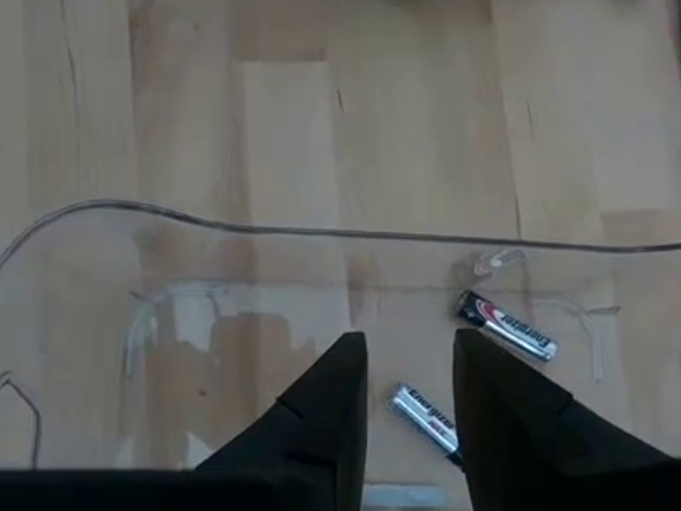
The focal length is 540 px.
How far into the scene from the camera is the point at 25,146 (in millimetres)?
238

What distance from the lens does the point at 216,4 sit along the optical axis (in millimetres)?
262

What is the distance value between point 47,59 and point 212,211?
0.332 ft

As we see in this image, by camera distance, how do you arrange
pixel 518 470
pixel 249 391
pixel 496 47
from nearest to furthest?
pixel 518 470 → pixel 249 391 → pixel 496 47

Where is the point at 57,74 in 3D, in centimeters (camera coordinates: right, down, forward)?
(-12.7, -8.1, 24.5)

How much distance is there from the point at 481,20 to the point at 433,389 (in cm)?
19.1

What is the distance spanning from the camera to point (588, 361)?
0.870 ft

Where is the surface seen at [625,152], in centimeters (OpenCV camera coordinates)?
(15.2, -5.5, 28.7)

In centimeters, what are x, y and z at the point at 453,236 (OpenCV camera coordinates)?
(5.5, -0.9, 26.3)

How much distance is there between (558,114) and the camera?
284 millimetres

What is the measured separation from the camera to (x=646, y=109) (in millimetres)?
294

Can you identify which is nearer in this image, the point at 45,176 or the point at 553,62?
the point at 45,176

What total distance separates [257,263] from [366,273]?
5.0 cm

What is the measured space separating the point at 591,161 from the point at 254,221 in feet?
0.584

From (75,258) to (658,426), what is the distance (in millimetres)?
286

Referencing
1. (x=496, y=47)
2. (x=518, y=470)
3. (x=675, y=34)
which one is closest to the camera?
(x=518, y=470)

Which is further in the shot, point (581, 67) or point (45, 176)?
point (581, 67)

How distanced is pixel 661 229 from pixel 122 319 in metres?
0.272

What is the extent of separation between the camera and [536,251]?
0.885 ft

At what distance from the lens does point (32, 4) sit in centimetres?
24.8

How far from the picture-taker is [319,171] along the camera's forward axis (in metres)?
0.258

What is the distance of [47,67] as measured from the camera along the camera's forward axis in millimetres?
245

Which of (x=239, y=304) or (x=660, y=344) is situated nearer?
(x=239, y=304)
